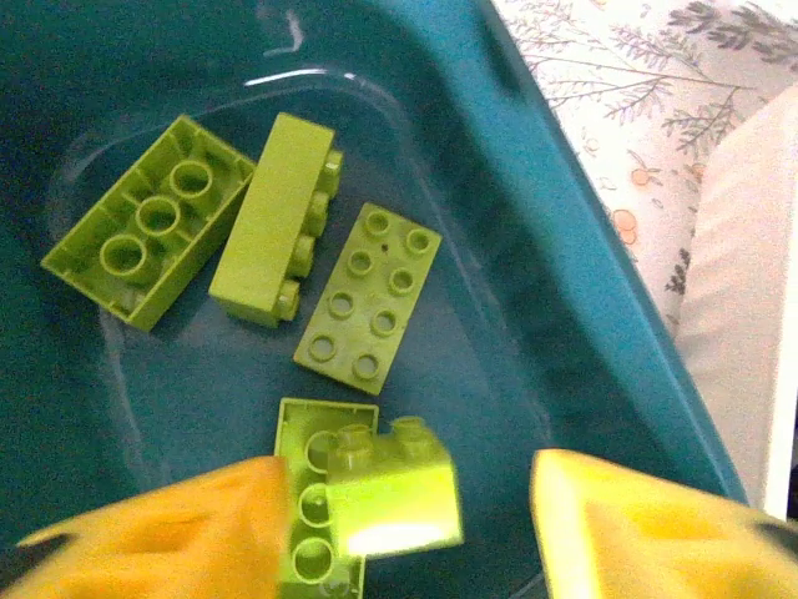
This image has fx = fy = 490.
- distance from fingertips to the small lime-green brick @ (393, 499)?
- ~0.016 metres
